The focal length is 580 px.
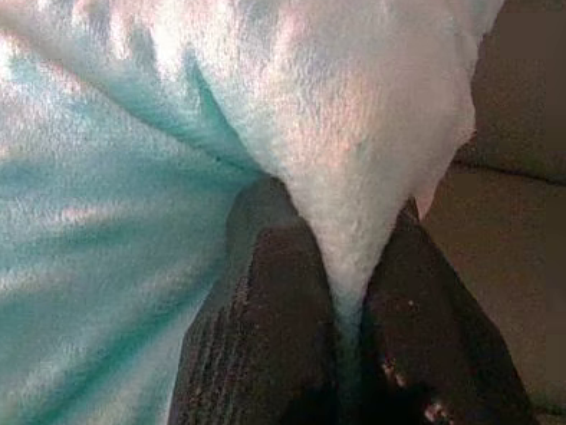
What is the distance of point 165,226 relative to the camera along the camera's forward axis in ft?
0.328

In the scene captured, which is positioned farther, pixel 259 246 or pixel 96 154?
pixel 96 154

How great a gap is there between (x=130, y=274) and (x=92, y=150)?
0.075ft

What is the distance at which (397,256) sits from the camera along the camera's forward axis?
70mm

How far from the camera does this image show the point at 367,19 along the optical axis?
3.49 inches

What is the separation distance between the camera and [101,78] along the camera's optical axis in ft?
0.352

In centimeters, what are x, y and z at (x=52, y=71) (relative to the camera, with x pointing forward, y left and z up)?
(10.6, 4.3, 2.6)

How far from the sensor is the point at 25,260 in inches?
3.61

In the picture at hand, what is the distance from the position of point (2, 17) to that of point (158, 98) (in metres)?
0.048

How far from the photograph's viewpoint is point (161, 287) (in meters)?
0.097

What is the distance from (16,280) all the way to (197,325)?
3.8 centimetres

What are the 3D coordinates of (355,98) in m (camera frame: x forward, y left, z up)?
(0.078, -0.010, 0.016)

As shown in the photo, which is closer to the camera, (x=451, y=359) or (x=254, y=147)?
(x=451, y=359)

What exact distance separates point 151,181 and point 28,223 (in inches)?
0.83

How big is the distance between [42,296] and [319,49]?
0.056m

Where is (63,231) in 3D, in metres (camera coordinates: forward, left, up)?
(0.095, 0.036, -0.003)

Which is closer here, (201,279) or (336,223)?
(336,223)

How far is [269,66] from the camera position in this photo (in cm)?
8.6

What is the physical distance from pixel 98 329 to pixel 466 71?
0.079 metres

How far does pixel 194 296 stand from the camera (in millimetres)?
97

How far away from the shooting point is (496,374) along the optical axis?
0.209ft
